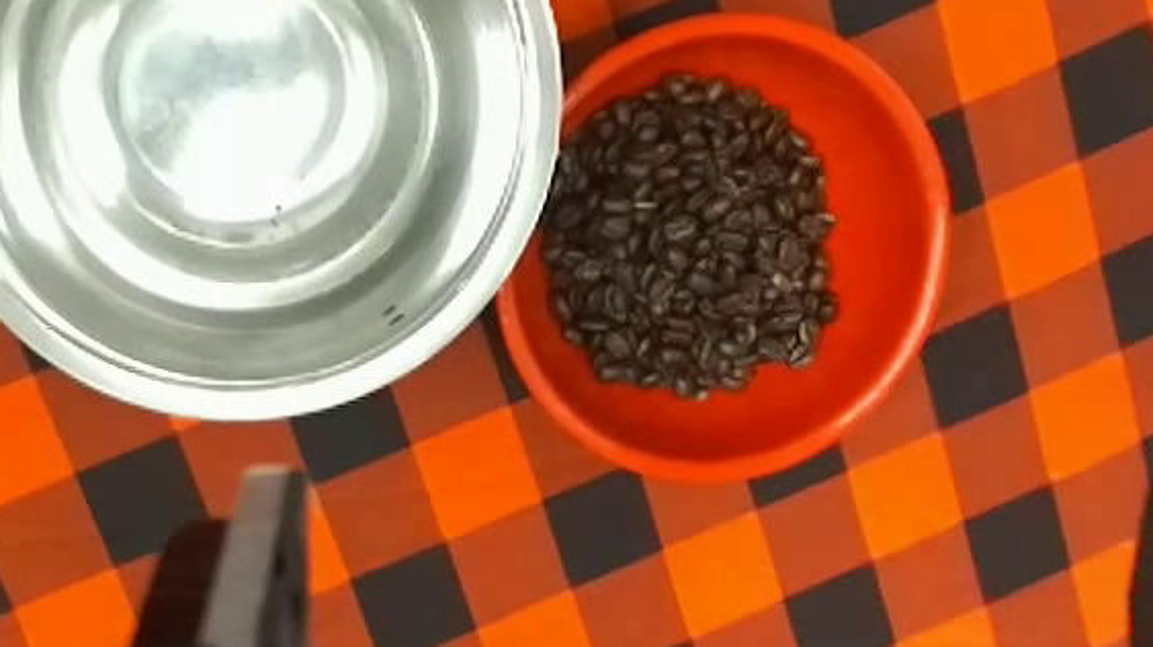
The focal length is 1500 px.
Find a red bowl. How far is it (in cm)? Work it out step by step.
Position in the image: (885, 203)
Opposite edges: (661, 477), (811, 24)
Size in pixels = sqrt((811 - 661)^2 + (477 - 24)^2) = 477 px
Actual size: about 16.5 cm
Depth = focal length * actual size / size in pixels = 1500 * 16.5 / 477 = 51.9 cm
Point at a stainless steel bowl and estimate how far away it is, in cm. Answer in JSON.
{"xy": [238, 99], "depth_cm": 47.3}
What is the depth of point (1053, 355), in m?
0.60
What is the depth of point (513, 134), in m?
0.45
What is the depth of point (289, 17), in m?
0.47
